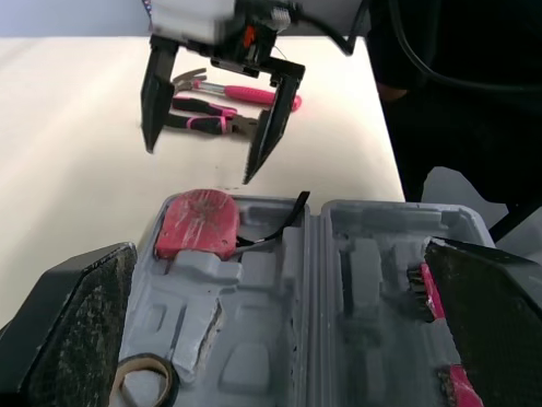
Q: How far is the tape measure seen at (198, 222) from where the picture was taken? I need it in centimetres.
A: The tape measure seen at (198, 222) sits about 30.8 cm away.
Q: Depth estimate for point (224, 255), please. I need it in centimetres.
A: Roughly 28.8 cm.
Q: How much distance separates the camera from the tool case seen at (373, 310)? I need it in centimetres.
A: Roughly 25.8 cm.
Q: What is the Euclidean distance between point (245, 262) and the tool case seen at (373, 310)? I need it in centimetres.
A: roughly 8.4 cm
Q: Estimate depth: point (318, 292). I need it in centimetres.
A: Approximately 26.0 cm.
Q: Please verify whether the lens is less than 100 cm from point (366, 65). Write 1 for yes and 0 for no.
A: 1
